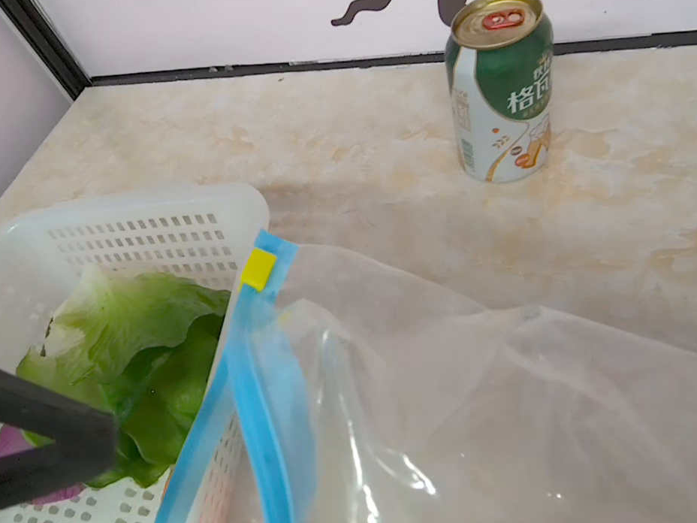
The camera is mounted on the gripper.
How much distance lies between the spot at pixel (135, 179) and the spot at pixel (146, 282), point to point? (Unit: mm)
270 millimeters
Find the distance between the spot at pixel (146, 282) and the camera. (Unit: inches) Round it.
13 inches
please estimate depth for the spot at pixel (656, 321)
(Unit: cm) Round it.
32 centimeters
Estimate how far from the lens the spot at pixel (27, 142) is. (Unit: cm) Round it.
71 centimeters
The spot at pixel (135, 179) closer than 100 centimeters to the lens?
yep
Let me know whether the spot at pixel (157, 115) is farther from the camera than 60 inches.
nope
